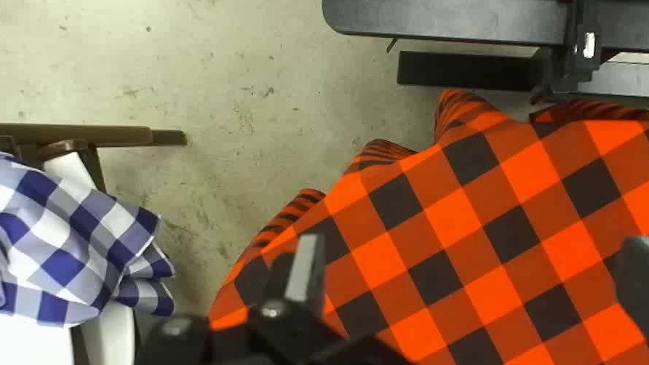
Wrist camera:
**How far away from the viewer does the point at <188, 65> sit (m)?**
1.414

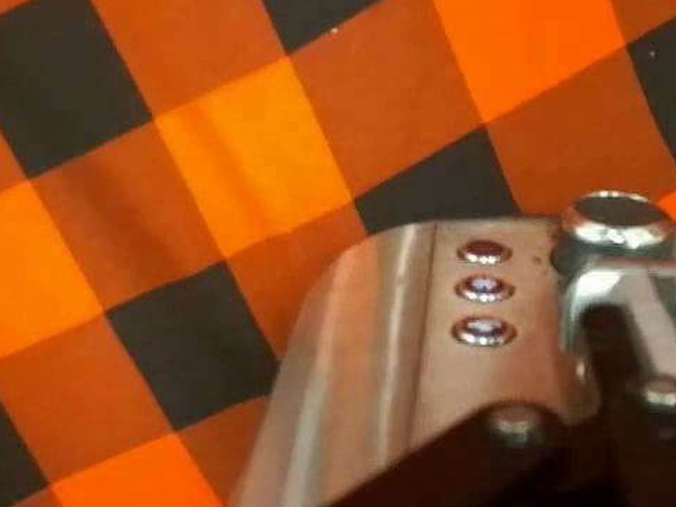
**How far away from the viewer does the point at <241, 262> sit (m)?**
0.290

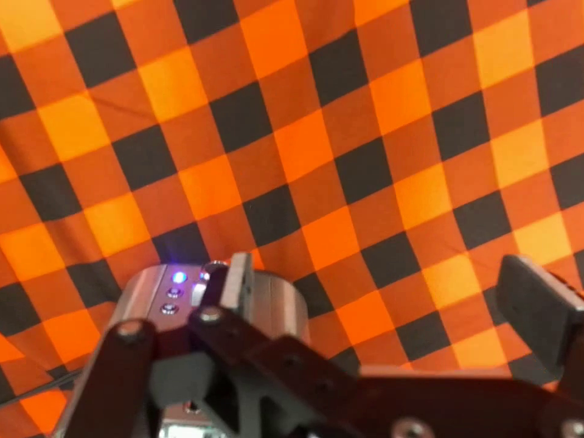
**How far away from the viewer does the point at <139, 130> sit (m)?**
0.340

